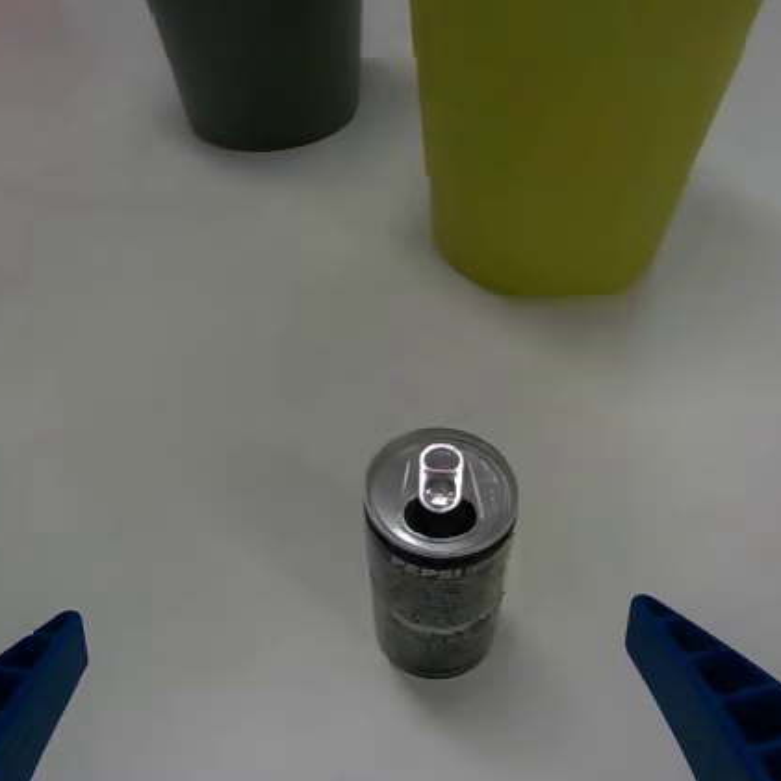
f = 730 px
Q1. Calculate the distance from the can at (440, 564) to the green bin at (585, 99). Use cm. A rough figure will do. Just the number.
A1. 25

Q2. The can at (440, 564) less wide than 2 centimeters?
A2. no

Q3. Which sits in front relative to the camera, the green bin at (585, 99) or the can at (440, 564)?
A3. can

